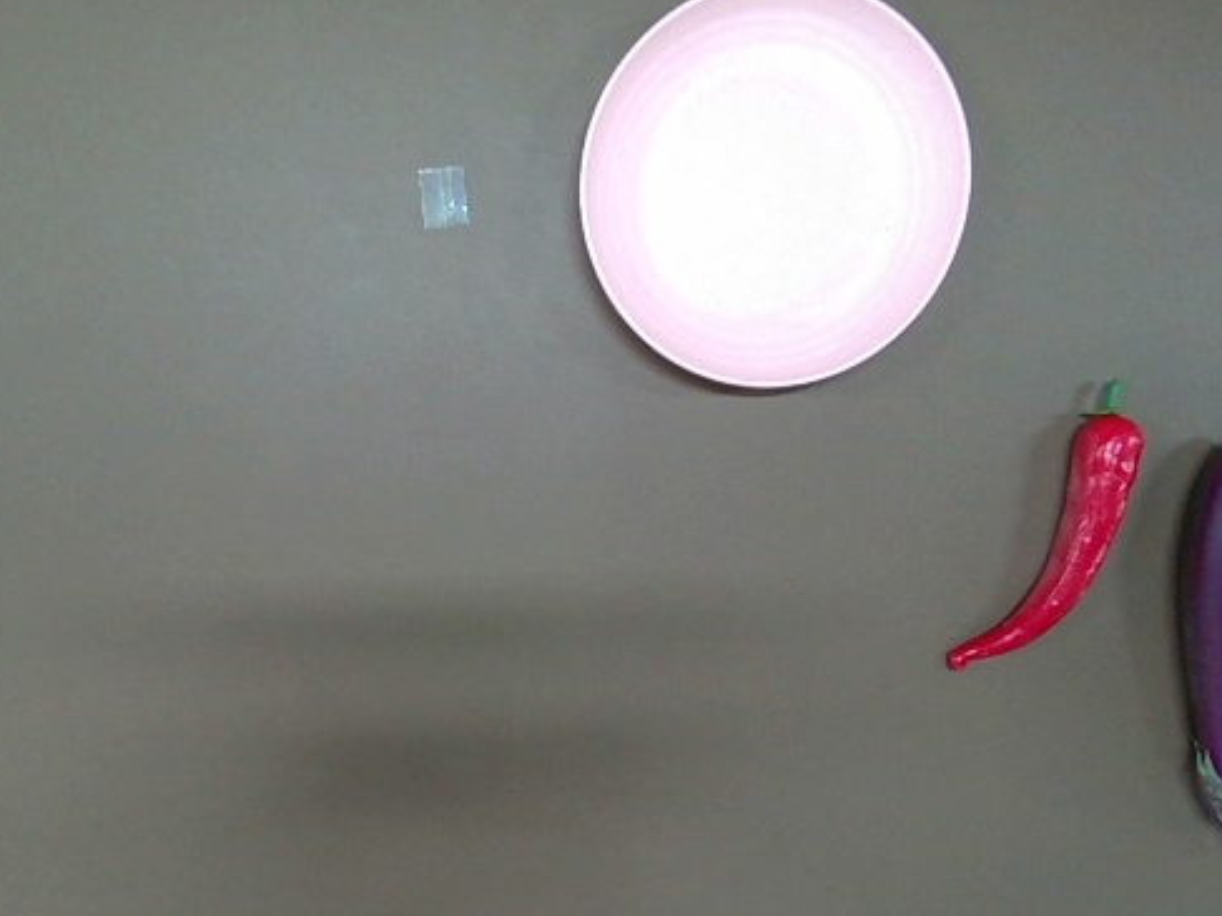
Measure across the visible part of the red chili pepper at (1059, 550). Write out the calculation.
Physical span ≈ 14.1 cm
Opposite edges: (997, 657), (1134, 423)
Span in the image = √((1134 − 997)² + (657 − 423)²) = 271 px
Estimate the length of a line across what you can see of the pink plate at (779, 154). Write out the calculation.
Physical span ≈ 19.5 cm
Opposite edges: (592, 120), (956, 241)
Span in the image = √((956 − 592)² + (241 − 120)²) = 384 px
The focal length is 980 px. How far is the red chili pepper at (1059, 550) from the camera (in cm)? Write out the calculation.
Distance from the camera = focal length × physical span / span in the image = 980 × 14.1 / 271 = 51.0 cm
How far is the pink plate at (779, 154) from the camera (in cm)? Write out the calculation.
Distance from the camera = focal length × physical span / span in the image = 980 × 19.5 / 384 = 49.8 cm
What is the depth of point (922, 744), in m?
0.57
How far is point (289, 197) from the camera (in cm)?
51.1
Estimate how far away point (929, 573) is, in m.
0.55
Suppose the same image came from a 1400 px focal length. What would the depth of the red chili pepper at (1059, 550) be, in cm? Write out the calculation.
Distance from the camera = focal length × physical span / span in the image = 1400 × 14.1 / 271 = 72.8 cm
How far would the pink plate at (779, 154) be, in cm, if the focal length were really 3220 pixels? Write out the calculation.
Distance from the camera = focal length × physical span / span in the image = 3220 × 19.5 / 384 = 163.5 cm
